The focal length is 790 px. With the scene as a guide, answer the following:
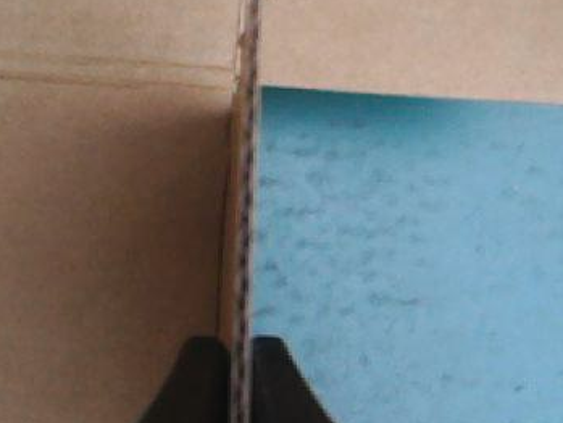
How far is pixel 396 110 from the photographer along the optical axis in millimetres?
230

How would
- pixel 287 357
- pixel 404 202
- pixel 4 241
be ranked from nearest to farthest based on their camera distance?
pixel 287 357, pixel 4 241, pixel 404 202

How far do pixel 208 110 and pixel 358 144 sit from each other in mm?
46

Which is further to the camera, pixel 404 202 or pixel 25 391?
pixel 404 202

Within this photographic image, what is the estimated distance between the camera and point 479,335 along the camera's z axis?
0.242 meters

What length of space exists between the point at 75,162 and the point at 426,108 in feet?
0.333

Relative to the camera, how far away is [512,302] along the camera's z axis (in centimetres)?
24.5

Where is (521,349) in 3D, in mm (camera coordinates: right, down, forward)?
(71, 41, 247)

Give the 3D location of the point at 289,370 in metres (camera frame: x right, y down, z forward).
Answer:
(0.001, 0.021, 0.108)

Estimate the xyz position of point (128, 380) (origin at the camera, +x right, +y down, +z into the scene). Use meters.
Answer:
(-0.039, 0.043, 0.202)

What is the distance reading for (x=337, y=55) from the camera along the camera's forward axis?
0.686 ft

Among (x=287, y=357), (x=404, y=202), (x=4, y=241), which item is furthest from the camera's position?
(x=404, y=202)

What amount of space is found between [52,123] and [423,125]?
10.5 centimetres

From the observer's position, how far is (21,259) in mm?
196

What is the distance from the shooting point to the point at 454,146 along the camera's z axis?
0.774ft

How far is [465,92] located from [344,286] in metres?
0.063

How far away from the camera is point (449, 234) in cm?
23.8

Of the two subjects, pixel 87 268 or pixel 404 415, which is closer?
pixel 87 268

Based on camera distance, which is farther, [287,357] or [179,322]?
[179,322]

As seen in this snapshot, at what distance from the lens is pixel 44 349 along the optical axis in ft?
0.650

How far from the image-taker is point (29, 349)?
19.7 cm
